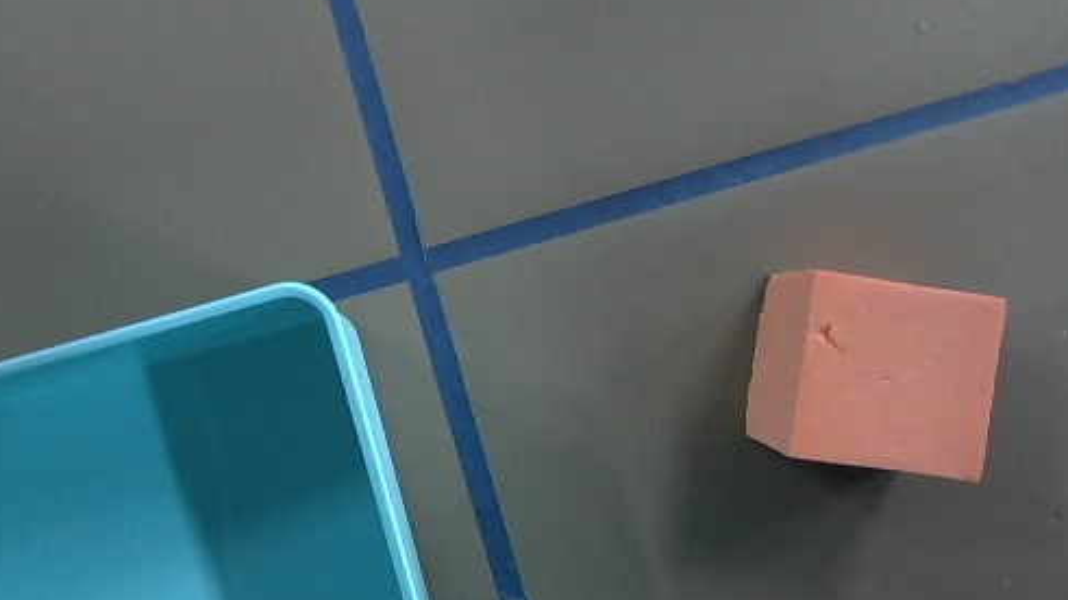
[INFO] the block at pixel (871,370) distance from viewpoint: 325 millimeters.
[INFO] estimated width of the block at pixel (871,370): 78 millimeters.
